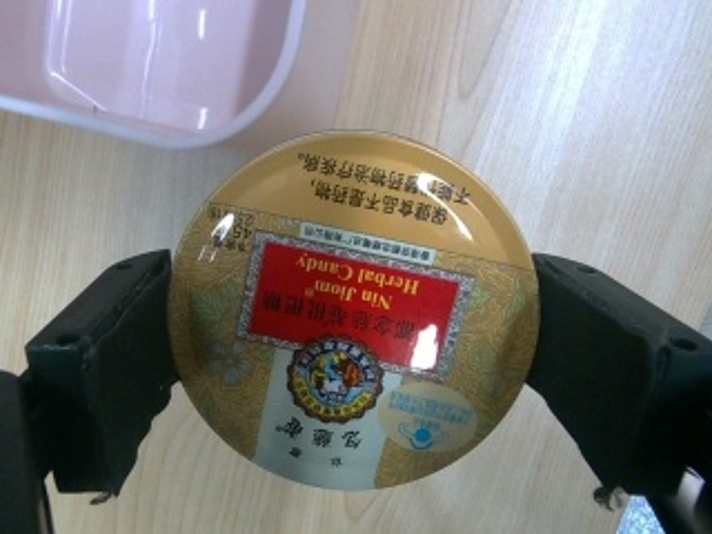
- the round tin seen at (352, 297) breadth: 7 cm
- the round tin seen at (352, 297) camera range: 9 cm
